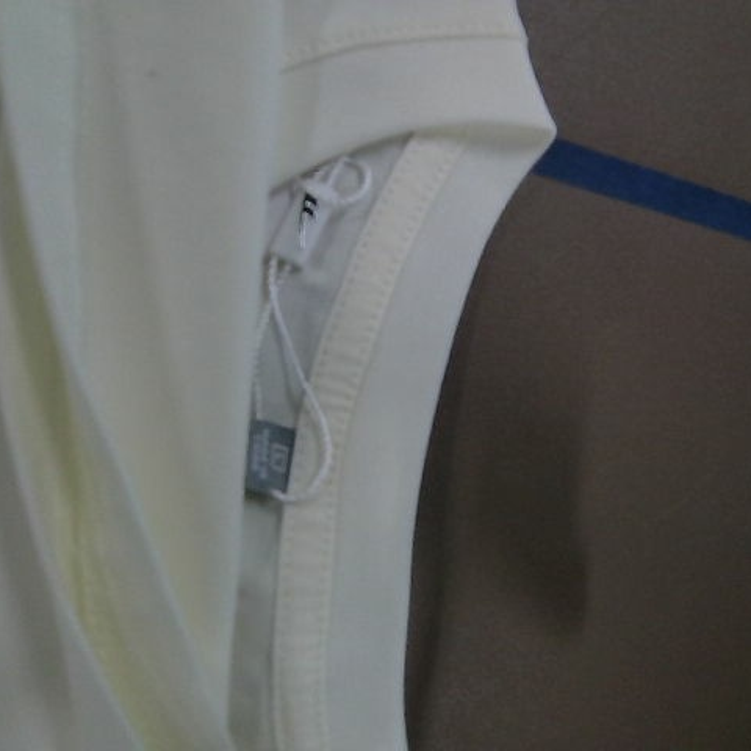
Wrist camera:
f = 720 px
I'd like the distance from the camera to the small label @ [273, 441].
Roughly 15 cm

